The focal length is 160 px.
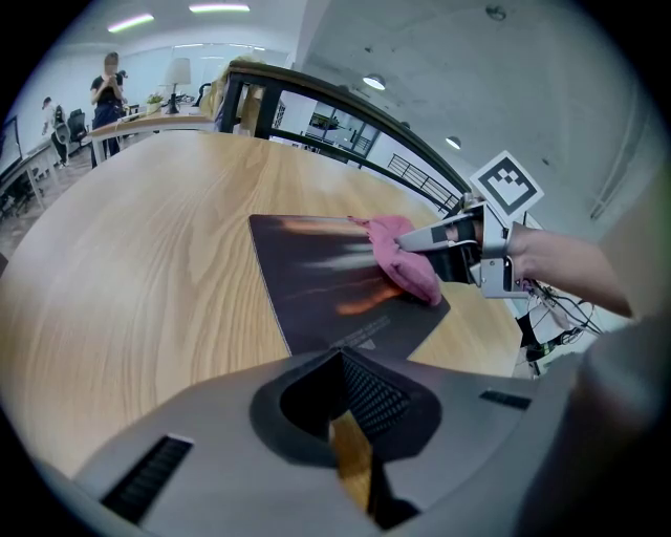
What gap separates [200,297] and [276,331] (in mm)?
61

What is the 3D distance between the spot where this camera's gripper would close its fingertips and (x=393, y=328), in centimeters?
6.3

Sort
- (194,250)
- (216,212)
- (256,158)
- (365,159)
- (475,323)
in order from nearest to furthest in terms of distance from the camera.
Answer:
(194,250)
(216,212)
(475,323)
(256,158)
(365,159)

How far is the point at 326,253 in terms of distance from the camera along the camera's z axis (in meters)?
0.175

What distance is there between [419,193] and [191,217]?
1158 mm

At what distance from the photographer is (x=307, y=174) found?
314 mm

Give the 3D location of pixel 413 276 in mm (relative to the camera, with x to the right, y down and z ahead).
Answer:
(91, 8, 172)

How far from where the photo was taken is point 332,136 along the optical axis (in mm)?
4931

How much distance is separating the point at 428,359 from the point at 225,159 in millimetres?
442

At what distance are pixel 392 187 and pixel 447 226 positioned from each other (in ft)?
1.858

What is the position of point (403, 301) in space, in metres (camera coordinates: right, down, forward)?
(0.081, 0.038, 0.177)

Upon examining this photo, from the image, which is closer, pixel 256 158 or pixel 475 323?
pixel 475 323

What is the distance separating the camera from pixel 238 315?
9.9cm

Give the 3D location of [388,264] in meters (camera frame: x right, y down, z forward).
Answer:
(0.063, -0.006, 0.180)

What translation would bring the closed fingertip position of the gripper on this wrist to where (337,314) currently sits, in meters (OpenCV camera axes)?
(-0.006, -0.015, 0.024)

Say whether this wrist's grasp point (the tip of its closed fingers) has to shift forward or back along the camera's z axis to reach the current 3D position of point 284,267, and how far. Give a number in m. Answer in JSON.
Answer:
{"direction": "forward", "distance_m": 0.032}

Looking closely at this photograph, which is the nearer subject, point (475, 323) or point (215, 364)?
point (215, 364)

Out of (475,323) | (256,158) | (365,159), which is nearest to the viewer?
(475,323)

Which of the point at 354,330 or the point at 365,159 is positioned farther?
the point at 365,159

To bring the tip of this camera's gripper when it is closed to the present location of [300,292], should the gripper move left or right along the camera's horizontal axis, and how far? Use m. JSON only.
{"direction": "left", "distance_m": 0.038}

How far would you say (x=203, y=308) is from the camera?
89 mm

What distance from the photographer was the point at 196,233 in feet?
0.392

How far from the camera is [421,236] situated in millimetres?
177

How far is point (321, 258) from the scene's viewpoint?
167 mm

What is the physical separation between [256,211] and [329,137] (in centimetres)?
687.3

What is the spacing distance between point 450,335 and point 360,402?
171 millimetres

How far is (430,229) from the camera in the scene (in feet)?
0.551
